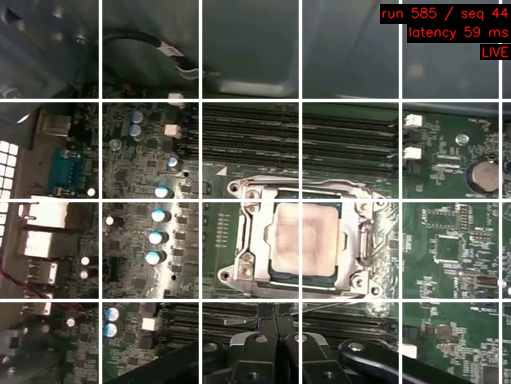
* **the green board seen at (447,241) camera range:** 200mm
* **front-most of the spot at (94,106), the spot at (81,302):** the spot at (81,302)
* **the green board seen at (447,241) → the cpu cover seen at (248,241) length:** 126mm
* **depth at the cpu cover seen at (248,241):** 196mm
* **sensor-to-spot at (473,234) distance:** 200mm
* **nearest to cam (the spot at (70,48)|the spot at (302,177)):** the spot at (70,48)
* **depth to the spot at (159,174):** 206mm
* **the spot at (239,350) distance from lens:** 110mm
